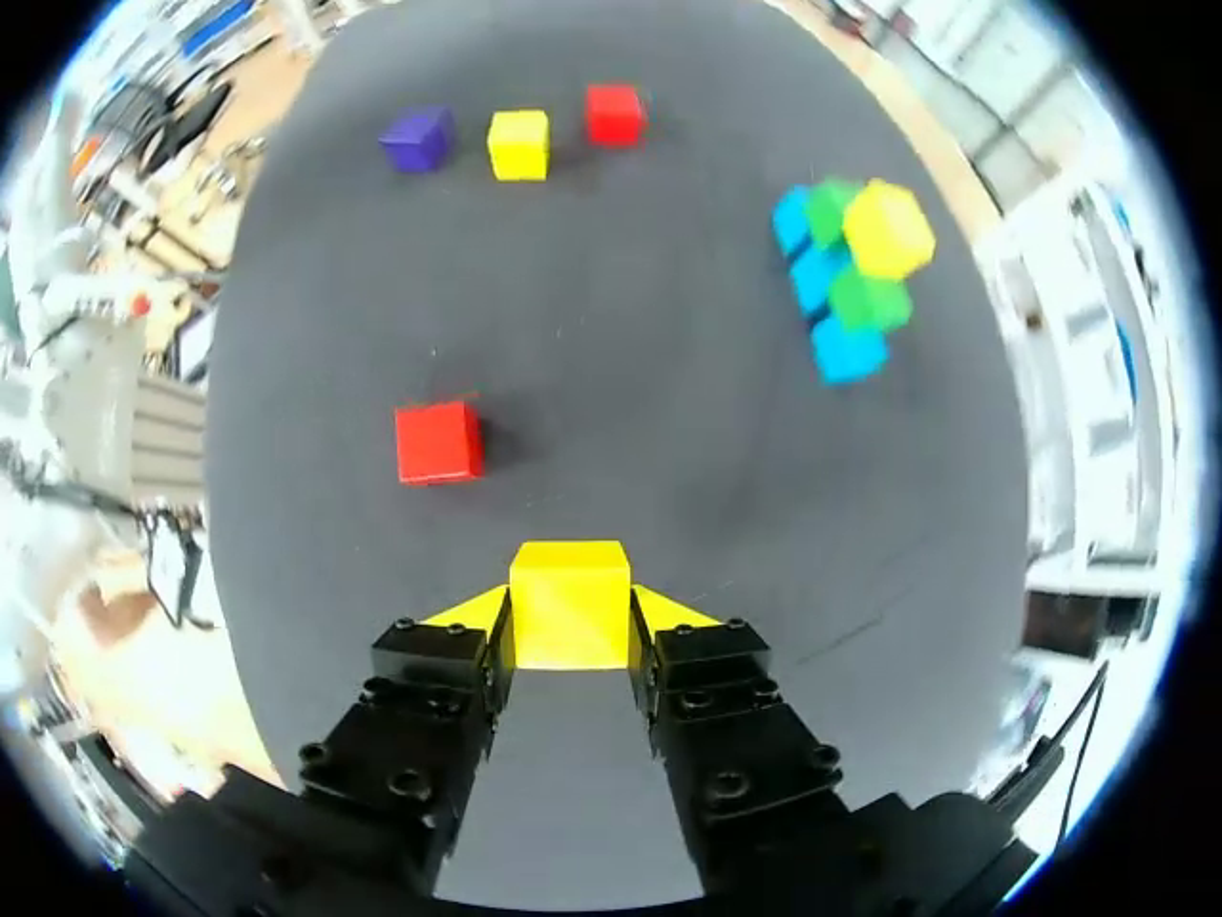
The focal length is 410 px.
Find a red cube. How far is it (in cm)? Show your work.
Position in the image: (440, 444)
Edges: (438, 403), (442, 485)
Span in the image = √((442 − 438)² + (485 − 403)²) = 82 px
True span ≈ 3.3 cm
Distance = focal length × true span ÷ span in the image = 410 × 3.3 ÷ 82 = 16.5 cm
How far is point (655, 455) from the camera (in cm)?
18.7
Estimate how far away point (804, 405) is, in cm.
19.5
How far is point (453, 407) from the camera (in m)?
0.154
